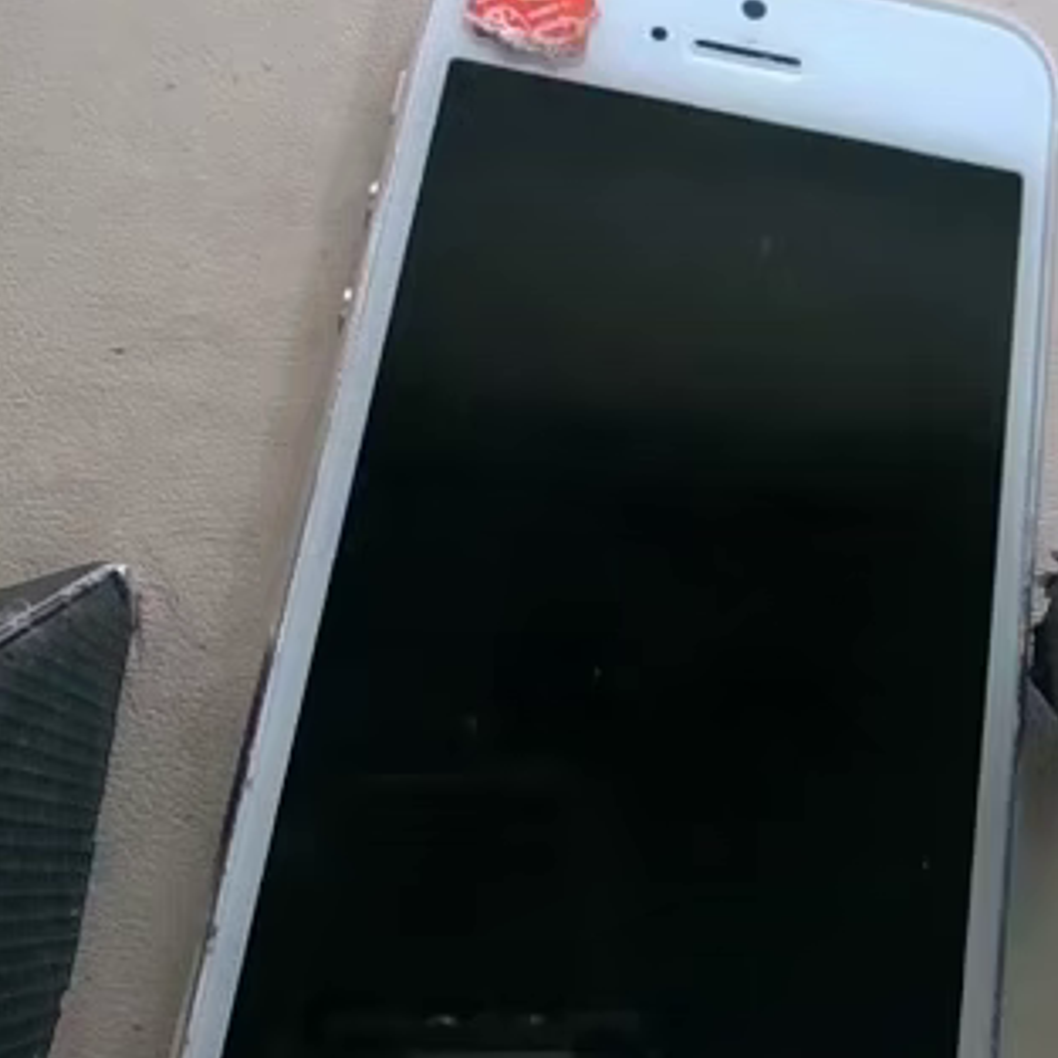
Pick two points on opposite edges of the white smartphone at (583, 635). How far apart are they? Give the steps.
Actual size ≈ 5.7 cm
Edges: (283, 613), (1018, 669)
Apparent size = √((1018 - 283)² + (669 - 613)²) = 737 px
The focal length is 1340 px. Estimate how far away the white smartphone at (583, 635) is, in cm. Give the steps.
Distance from the camera = focal length × actual size / apparent size = 1340 × 5.7 / 737 = 10.4 cm
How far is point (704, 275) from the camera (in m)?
0.11
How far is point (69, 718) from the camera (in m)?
0.09
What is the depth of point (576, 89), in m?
0.12
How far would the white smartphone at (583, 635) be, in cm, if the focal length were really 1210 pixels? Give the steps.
Distance from the camera = focal length × actual size / apparent size = 1210 × 5.7 / 737 = 9.4 cm
